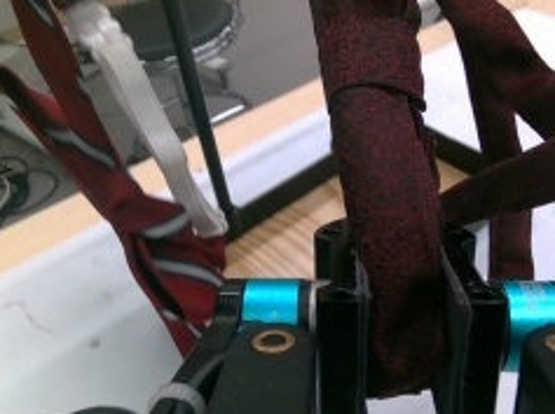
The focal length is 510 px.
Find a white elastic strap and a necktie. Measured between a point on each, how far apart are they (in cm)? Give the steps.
White elastic strap: pixel (99, 33), depth ≈ 17.0 cm
Necktie: pixel (174, 258), depth ≈ 18.3 cm
Difference across the image ≈ 7.9 cm
Depth difference = 18.3 - 17.0 = 1.3 cm
Distance = √(difference across the image² + depth difference²) = √(7.9² + 1.3²) = 8.0 cm
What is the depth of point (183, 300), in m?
0.172
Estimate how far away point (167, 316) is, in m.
0.167
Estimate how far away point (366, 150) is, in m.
0.080
